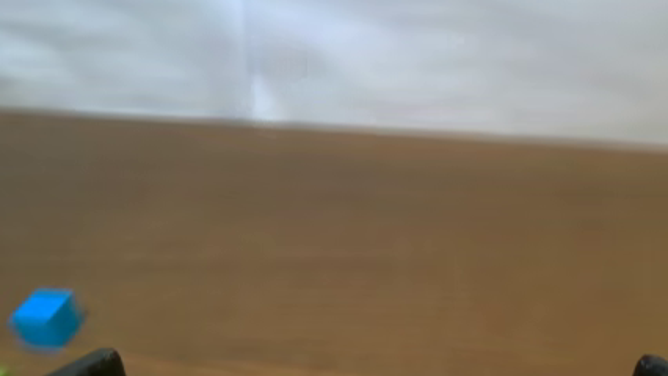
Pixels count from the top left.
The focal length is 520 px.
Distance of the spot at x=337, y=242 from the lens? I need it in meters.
0.435 meters.
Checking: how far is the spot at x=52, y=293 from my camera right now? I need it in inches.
14.1 inches.
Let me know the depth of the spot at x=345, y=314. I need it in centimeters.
35.9 centimeters.
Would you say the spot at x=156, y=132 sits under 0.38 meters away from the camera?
No.
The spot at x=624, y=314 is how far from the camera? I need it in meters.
0.343 meters.
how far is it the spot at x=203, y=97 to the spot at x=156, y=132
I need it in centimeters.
7.3 centimeters.
